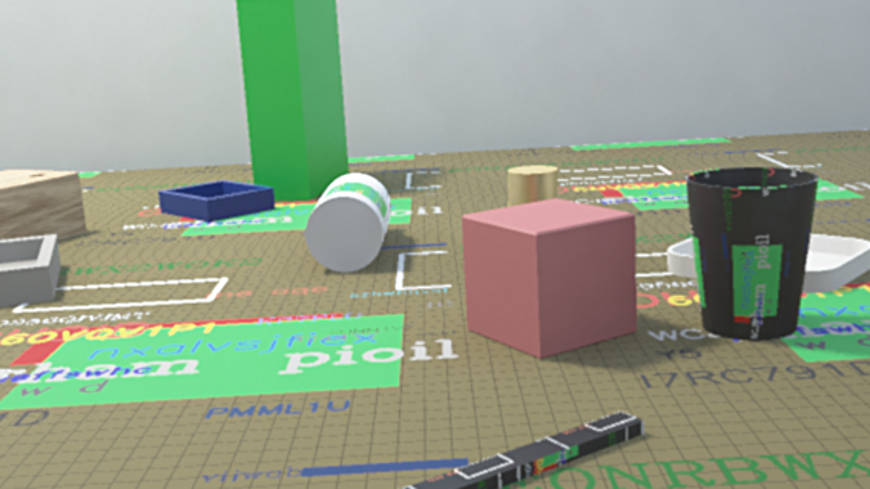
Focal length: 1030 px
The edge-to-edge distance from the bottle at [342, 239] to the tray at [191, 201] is 11 centimeters.
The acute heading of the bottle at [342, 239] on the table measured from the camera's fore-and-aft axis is 2°.
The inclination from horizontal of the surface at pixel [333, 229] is 90°.
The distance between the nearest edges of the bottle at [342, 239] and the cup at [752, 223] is 20 centimeters.
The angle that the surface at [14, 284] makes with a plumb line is 0°.
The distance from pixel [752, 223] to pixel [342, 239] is 26 centimeters.
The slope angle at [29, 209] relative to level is 90°.
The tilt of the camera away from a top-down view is 77°.
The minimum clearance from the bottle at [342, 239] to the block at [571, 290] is 13 centimeters.
